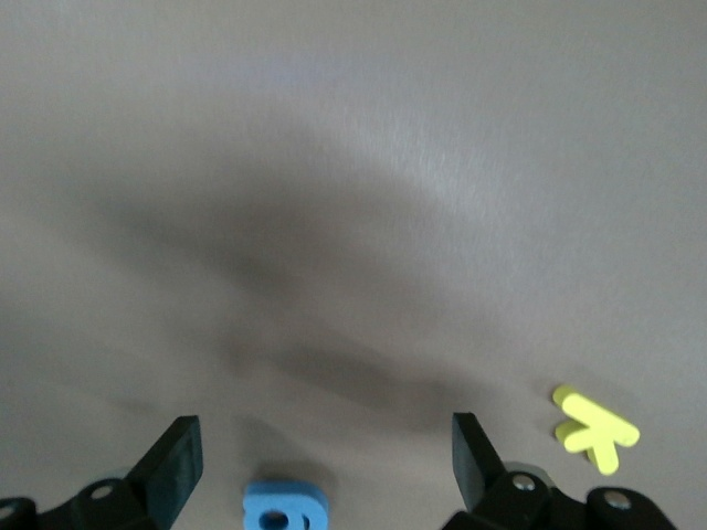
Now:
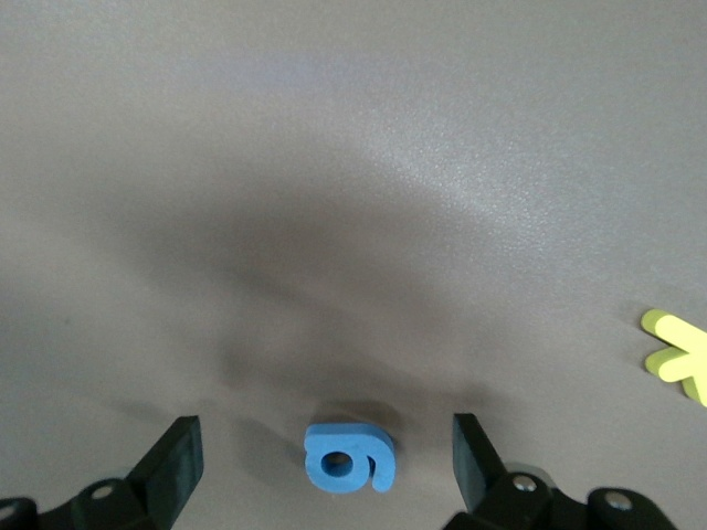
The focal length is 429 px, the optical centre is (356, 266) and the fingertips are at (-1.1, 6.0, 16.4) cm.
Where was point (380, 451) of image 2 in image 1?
[314, 510]
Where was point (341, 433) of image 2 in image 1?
[278, 493]
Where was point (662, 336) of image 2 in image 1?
[568, 411]
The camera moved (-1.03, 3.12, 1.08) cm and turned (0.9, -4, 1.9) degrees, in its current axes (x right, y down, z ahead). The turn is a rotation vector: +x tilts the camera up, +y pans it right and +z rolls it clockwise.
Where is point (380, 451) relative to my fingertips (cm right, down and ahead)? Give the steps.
Match in image 1: (314, 510)
Lens distortion: small
With the camera's turn undone = (314, 510) rotated by (-0.9, 4, -1.9) degrees = (352, 519)
Parallax in y = 519 - 451 = 68 px
Pixels from centre = 519 - 266 = 253 px
Depth = (focal length * move down - pixels from centre * move ahead) / parallax = (429 * 3.12 - 253 * 1.08) / 68 = (1338.48 - 273.24) / 68 = 1065.24 / 68 = 15.7 cm
Right of the camera = (x - centre x) * depth / focal length = (380 - 356) * 15.7 / 429 = 0.9 cm
Down from the camera = (y - centre y) * depth / focal length = (451 - 266) * 15.7 / 429 = 6.8 cm
Offset = (right, down, depth) - fingertips = (0.9, 6.8, 15.7) - (-1.1, 6.0, 16.4) = (2.0, 0.8, -0.7) cm
Would closing now pinch that exact spot? yes
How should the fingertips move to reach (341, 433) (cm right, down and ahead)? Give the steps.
Match in image 1: (278, 493)
Lens distortion: small
With the camera's turn undone = (278, 493) rotated by (-0.9, 4, -1.9) degrees = (316, 501)
Parallax in y = 501 - 433 = 68 px
Pixels from centre = 501 - 266 = 235 px
Depth = (focal length * move down - pixels from centre * move ahead) / parallax = (429 * 3.12 - 235 * 1.08) / 68 = (1338.48 - 253.8) / 68 = 1084.68 / 68 = 16.0 cm
Right of the camera = (x - centre x) * depth / focal length = (341 - 356) * 16.0 / 429 = -0.6 cm
Down from the camera = (y - centre y) * depth / focal length = (433 - 266) * 16.0 / 429 = 6.2 cm
Offset = (right, down, depth) - fingertips = (-0.6, 6.2, 16.0) - (-1.1, 6.0, 16.4) = (0.5, 0.2, -0.4) cm
Would closing now pinch that exact spot? yes
